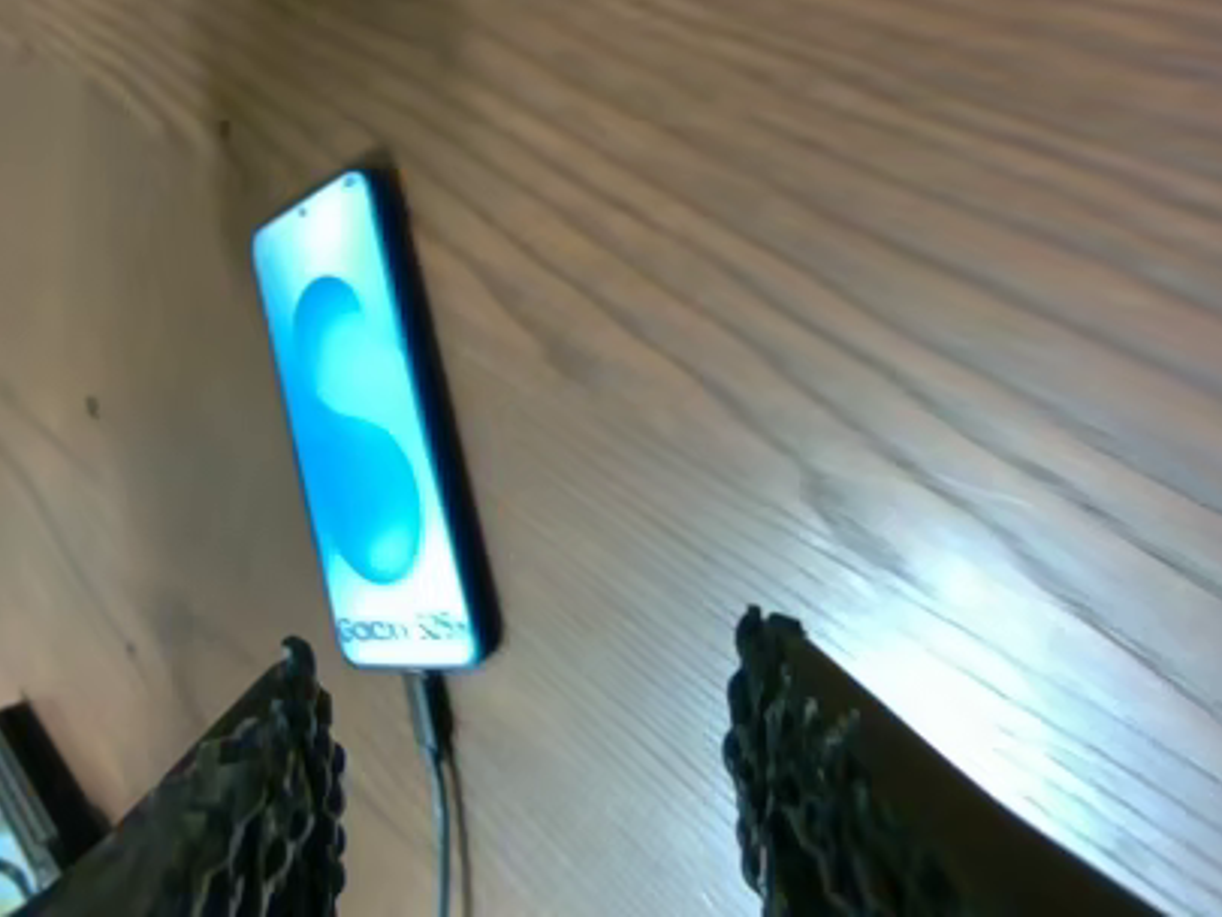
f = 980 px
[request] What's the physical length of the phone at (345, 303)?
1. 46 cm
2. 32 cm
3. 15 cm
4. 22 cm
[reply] 3
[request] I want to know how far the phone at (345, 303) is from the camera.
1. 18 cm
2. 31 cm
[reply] 2
